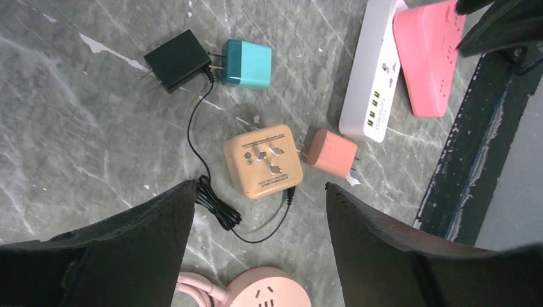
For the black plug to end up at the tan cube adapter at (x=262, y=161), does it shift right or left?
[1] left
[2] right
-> 2
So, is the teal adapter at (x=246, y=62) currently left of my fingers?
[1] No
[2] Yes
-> 2
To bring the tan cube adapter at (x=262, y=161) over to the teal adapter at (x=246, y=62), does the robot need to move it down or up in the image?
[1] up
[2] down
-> 1
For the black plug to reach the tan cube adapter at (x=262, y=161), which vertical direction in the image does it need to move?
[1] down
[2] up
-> 1
